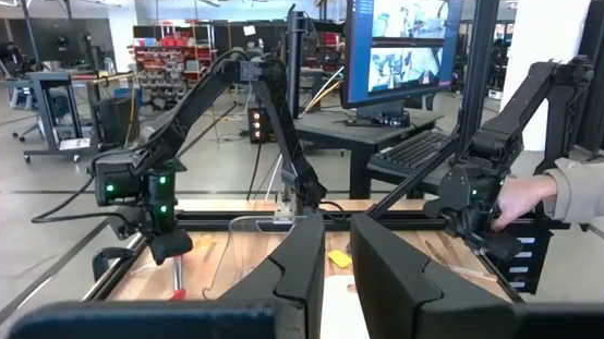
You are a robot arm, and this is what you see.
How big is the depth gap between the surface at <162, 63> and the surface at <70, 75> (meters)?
Estimated 0.85 metres.

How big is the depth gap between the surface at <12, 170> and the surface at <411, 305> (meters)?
Estimated 2.79 metres.

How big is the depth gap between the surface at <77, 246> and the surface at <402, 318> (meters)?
Estimated 1.92 metres.

